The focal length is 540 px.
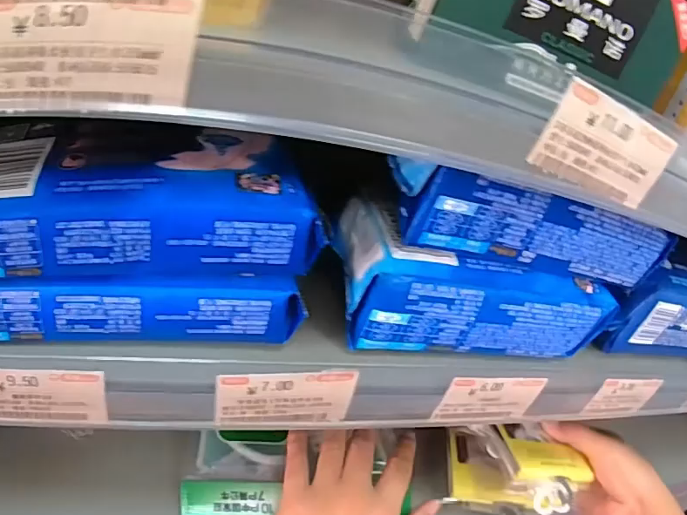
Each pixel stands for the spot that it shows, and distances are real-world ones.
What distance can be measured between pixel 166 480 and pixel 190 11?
1.000 feet

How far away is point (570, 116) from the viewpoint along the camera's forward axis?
0.477 feet

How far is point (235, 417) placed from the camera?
0.20 metres

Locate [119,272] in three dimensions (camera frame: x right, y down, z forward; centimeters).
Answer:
(-7.8, 0.3, 17.6)

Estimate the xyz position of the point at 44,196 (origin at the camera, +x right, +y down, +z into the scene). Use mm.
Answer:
(-98, -24, 157)

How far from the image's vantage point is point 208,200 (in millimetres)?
174

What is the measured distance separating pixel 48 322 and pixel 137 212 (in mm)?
57

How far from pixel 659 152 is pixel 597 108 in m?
0.03

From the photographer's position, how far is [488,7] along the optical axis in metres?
0.15

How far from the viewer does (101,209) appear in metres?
0.16

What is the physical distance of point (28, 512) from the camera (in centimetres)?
28.6

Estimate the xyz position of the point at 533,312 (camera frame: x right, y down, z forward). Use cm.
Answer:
(8.7, 2.3, 23.6)

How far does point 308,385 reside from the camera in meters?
0.20

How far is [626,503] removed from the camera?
326 millimetres

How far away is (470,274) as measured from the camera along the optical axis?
22.5cm
